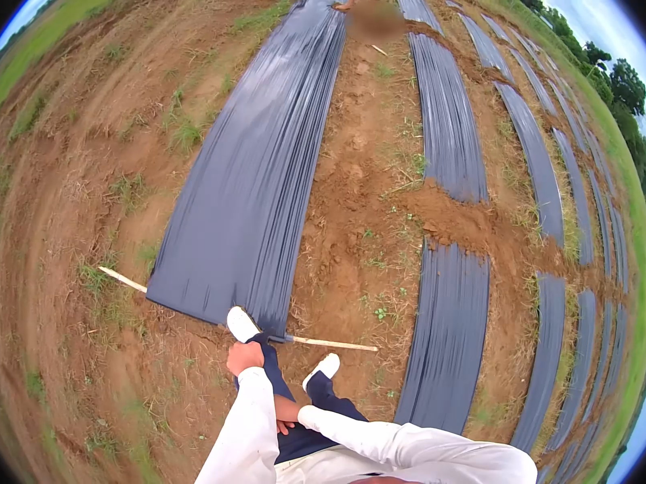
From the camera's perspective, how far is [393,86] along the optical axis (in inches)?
67.92

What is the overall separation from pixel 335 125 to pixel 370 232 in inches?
30.64

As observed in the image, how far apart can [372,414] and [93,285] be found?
6.024 feet

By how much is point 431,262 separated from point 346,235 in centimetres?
52.4

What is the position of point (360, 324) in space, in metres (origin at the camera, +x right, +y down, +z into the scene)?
(0.213, 0.465, 1.339)

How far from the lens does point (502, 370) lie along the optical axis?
1417 mm

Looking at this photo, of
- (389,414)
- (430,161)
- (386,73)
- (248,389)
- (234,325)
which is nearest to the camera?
(248,389)

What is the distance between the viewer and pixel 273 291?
1162 millimetres

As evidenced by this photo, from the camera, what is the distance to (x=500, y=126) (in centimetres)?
189.4

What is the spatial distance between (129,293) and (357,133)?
1.831 m

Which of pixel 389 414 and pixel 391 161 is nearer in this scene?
pixel 389 414

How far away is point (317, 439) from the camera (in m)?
0.437

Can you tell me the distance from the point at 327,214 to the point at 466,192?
950 mm

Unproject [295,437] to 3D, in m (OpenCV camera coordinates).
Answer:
(-0.060, 0.444, 0.433)

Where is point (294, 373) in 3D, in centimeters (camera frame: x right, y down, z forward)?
(-15.5, 71.2, 121.1)

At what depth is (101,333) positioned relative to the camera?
98.6 centimetres

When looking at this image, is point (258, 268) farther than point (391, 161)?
No

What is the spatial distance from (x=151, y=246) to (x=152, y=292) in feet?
1.085

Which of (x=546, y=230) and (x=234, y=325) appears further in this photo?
(x=546, y=230)

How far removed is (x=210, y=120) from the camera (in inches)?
55.90

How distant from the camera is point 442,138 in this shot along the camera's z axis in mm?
1497

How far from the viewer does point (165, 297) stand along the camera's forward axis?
0.975 meters

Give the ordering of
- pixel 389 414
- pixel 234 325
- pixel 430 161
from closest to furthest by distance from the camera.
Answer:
pixel 234 325 < pixel 389 414 < pixel 430 161
